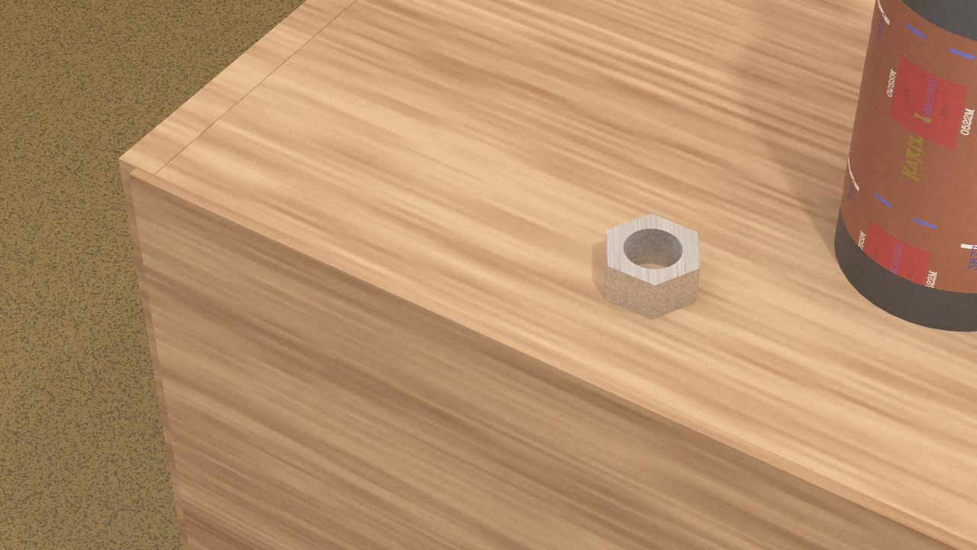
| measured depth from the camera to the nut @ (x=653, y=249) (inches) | 21.8 |
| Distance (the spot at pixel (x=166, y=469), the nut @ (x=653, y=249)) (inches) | 27.0 |
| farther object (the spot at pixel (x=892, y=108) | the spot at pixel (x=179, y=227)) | spot at pixel (x=179, y=227) |
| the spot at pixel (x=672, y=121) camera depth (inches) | 23.8 |
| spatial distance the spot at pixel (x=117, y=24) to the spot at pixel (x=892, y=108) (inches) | 42.9 |
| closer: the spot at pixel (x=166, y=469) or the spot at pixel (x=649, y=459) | spot at pixel (x=649, y=459) |
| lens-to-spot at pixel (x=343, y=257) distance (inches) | 22.0 |
